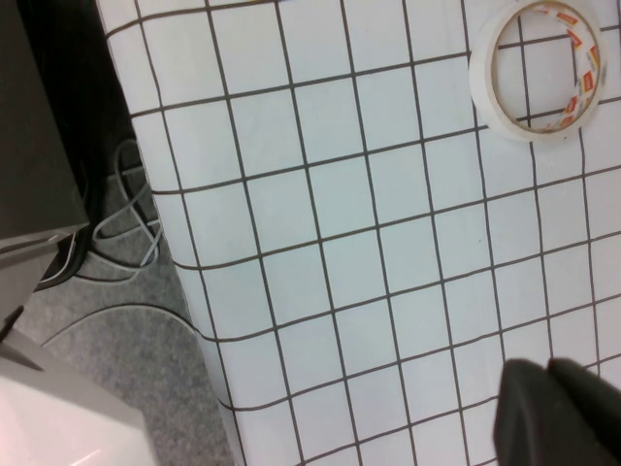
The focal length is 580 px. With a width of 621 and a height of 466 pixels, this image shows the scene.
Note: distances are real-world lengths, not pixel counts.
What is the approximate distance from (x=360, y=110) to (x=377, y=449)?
23.6cm

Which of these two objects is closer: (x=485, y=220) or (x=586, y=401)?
(x=586, y=401)

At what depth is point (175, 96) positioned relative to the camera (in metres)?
0.34

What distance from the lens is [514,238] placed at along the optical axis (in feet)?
1.36

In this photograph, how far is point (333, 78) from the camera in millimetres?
363

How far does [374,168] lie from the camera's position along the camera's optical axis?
1.247 feet

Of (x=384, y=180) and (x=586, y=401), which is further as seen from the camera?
(x=384, y=180)

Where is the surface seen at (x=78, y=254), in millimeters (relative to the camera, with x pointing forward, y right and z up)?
(1203, -458, -31)

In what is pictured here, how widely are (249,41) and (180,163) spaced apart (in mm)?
83

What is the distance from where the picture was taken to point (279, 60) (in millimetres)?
353

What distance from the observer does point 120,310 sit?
48.75 inches

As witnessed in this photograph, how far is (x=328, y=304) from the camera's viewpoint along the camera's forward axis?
38.8cm

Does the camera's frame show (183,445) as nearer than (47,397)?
No

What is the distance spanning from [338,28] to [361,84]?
0.04 m

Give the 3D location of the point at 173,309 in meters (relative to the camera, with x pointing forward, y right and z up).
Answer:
(1.268, -0.280, -0.150)

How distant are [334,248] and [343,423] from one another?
0.408 feet

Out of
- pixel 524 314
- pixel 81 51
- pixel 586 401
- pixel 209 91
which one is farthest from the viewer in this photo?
pixel 81 51

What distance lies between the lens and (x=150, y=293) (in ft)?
4.11

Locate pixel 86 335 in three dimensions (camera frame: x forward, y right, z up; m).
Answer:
(1.230, -0.450, -0.200)

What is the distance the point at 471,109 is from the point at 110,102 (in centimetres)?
94.1

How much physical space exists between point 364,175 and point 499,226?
10.7 cm

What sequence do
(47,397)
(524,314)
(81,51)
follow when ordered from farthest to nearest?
(81,51) → (524,314) → (47,397)

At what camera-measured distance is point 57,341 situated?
1.22m
